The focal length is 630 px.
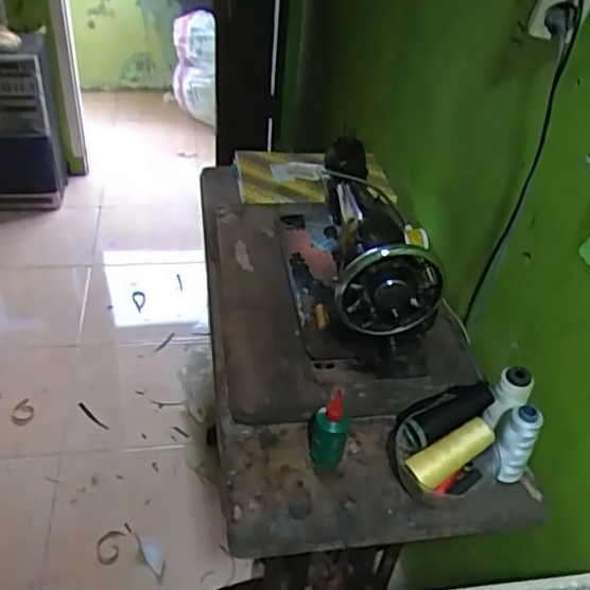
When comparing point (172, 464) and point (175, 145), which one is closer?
point (172, 464)

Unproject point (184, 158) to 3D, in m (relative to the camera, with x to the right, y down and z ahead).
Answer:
(-0.488, -0.600, 2.773)

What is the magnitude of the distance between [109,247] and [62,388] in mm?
1108

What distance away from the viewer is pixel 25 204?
2.31 meters

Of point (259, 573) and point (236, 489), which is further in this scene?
point (259, 573)

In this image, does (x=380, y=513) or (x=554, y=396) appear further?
(x=554, y=396)

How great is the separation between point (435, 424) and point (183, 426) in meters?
1.08

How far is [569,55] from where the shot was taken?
672 millimetres

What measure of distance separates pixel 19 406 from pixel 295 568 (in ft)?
2.87

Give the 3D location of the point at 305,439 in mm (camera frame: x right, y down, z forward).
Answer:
(13, 185, 806)

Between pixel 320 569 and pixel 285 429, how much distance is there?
59.0cm

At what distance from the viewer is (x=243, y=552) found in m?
0.71

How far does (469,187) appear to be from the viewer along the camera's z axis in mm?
1113

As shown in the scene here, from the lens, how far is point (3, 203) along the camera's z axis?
7.478 ft

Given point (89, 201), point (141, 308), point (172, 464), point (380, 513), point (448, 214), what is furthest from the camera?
point (89, 201)

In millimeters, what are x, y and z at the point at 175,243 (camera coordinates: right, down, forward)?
(-522, -225, 2754)

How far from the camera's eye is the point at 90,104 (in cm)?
268.3

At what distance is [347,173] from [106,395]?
1138 millimetres

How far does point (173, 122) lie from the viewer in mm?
2808

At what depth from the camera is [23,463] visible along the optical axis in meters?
1.57

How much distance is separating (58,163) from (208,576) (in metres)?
1.60

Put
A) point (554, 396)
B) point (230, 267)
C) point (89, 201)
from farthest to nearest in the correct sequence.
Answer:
point (89, 201) > point (230, 267) > point (554, 396)

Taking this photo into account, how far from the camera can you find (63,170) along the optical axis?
7.714ft
